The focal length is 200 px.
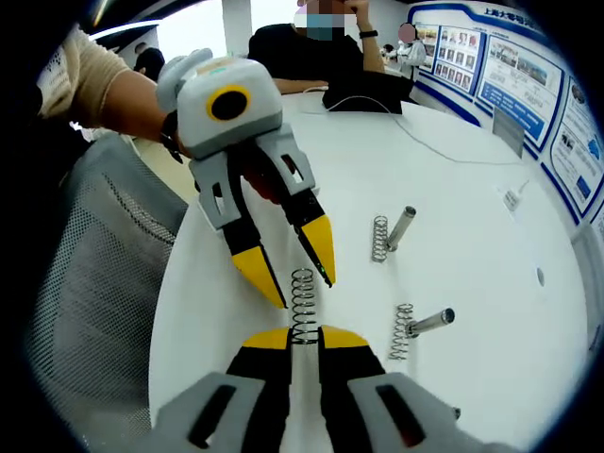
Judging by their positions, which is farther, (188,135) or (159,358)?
(159,358)

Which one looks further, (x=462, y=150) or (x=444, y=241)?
(x=462, y=150)

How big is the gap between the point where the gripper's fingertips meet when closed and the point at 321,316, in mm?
39

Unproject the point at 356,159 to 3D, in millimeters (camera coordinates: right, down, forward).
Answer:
(80, -116, 294)

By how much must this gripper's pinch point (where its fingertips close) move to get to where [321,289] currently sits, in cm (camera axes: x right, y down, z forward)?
(1.0, -1.0, 5.1)

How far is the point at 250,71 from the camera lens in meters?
0.08

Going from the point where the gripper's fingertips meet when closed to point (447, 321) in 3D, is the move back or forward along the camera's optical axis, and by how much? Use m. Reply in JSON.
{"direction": "back", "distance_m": 0.025}

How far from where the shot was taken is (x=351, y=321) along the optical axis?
0.16 metres

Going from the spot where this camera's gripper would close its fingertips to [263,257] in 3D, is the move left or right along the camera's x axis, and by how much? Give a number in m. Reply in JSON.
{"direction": "left", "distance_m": 0.032}

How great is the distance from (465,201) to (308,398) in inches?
13.61

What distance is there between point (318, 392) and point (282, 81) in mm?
727

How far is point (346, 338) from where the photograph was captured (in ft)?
0.27

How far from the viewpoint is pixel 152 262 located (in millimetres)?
211

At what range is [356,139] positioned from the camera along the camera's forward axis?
0.34m

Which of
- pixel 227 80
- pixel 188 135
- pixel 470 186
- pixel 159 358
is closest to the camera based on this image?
pixel 227 80

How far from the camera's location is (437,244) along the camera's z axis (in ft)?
0.66

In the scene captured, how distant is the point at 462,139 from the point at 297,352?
66.6 centimetres

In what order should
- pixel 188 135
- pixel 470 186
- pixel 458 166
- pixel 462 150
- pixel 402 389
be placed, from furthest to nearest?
pixel 462 150 → pixel 458 166 → pixel 470 186 → pixel 188 135 → pixel 402 389

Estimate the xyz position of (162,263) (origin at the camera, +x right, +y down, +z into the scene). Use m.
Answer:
(-0.205, 0.045, 0.230)

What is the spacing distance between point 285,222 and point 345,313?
0.384 ft

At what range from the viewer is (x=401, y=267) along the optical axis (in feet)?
0.61

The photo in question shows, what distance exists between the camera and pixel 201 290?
0.570 ft

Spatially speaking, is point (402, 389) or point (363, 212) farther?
point (363, 212)

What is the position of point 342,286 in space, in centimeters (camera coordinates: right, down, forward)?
(3.4, 5.0, 17.8)

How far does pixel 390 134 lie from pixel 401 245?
0.28m

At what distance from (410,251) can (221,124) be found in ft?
0.70

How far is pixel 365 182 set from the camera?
0.26 meters
